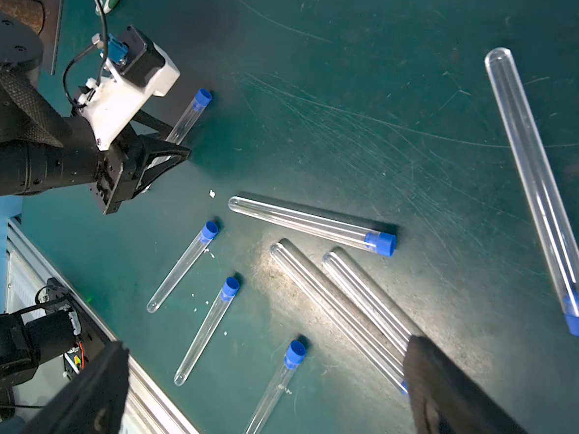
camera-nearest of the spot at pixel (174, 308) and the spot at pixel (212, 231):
the spot at pixel (212, 231)
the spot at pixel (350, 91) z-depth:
26.0 centimetres
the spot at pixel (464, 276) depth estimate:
24.3 centimetres
